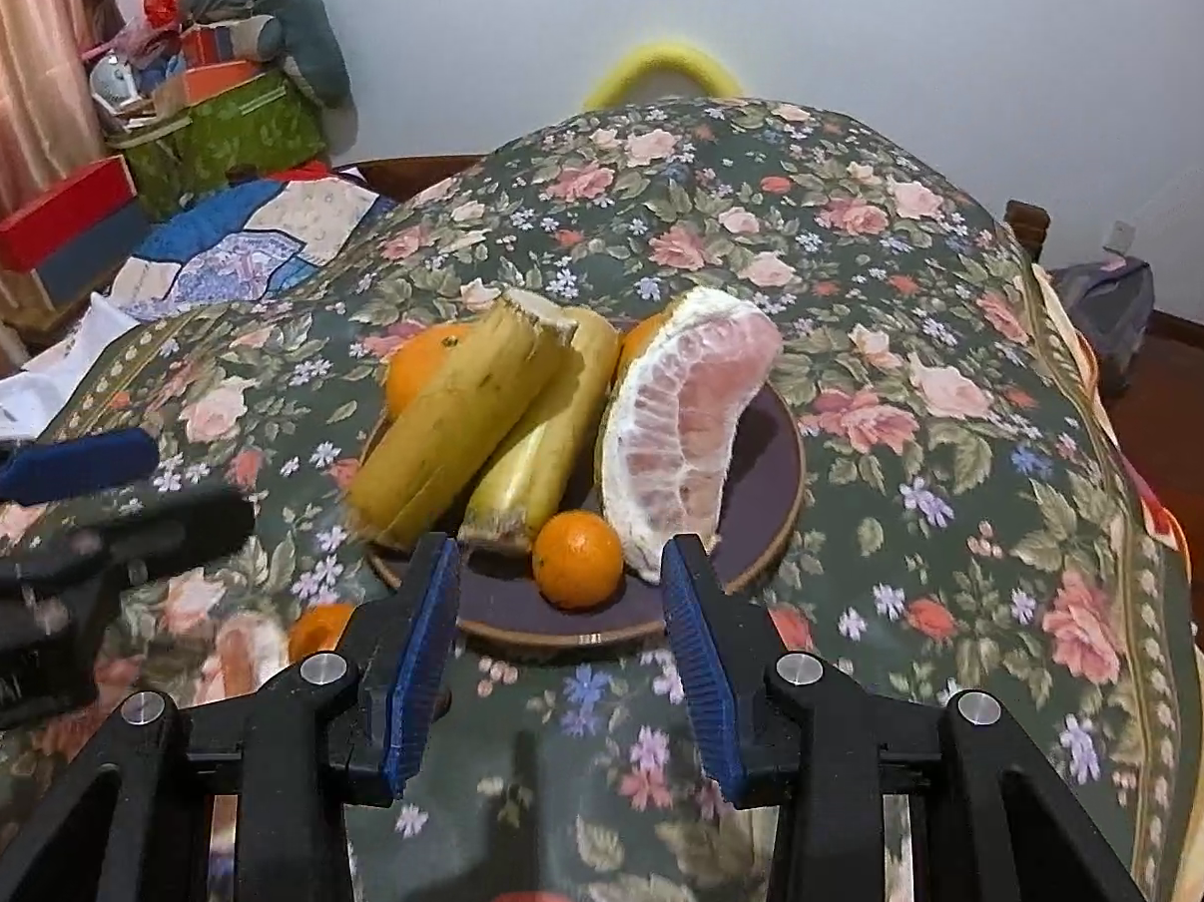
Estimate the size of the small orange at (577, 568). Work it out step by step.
True size ≈ 3.5 cm
Endpoints: (577, 511), (577, 610)
Size in the image = 610 - 511 = 99 px
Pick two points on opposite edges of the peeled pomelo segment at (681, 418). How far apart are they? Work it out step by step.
True size ≈ 11.3 cm
Endpoints: (631, 565), (724, 292)
Size in the image = √((724 - 631)² + (565 - 292)²) = 288 px
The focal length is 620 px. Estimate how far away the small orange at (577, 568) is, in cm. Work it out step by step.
Distance from the camera = focal length · true size / size in the image = 620 · 3.5 / 99 = 21.9 cm
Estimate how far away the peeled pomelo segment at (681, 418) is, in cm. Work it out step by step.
Distance from the camera = focal length · true size / size in the image = 620 · 11.3 / 288 = 24.3 cm
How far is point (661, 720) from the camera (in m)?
0.18
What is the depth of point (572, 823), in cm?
15.8
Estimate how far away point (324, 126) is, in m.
1.63
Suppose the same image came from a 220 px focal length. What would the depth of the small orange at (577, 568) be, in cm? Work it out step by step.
Distance from the camera = focal length · true size / size in the image = 220 · 3.5 / 99 = 7.8 cm
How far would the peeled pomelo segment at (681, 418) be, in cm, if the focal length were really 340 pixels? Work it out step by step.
Distance from the camera = focal length · true size / size in the image = 340 · 11.3 / 288 = 13.3 cm
